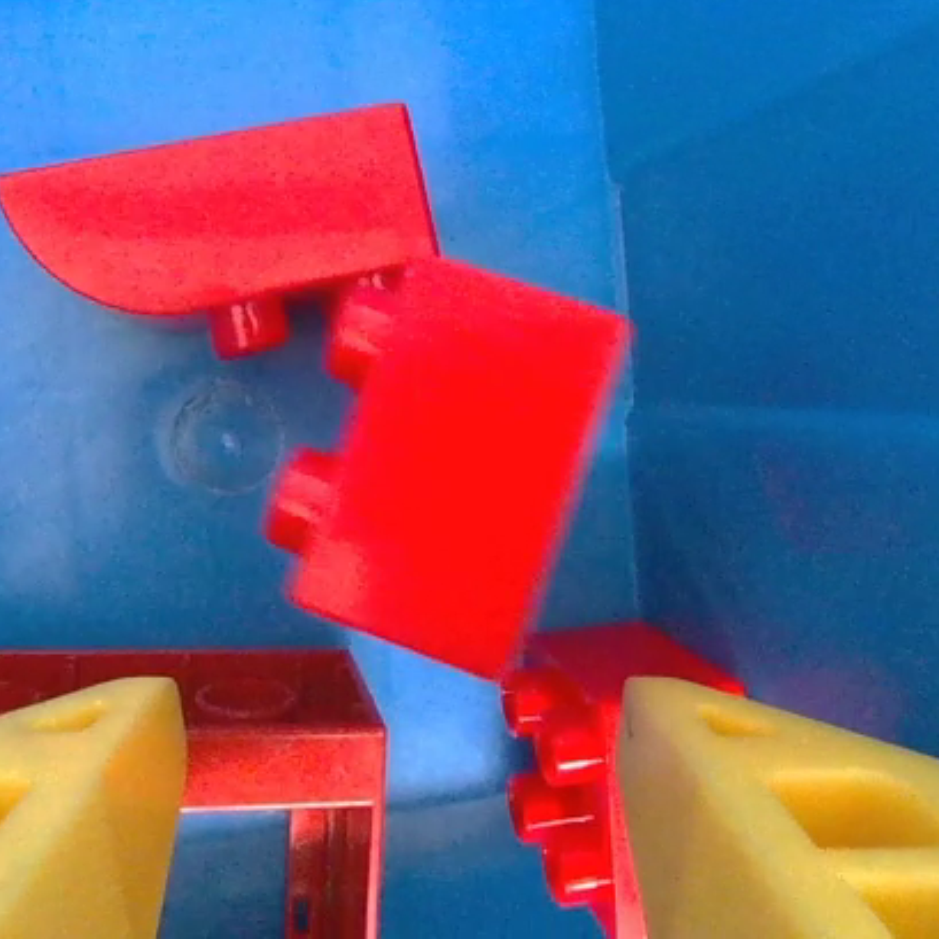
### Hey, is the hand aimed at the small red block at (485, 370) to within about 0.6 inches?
Nope

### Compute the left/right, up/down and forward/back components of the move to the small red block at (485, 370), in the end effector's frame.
Right: 0.3 inches, then up: 1.3 inches, then forward: 0.6 inches

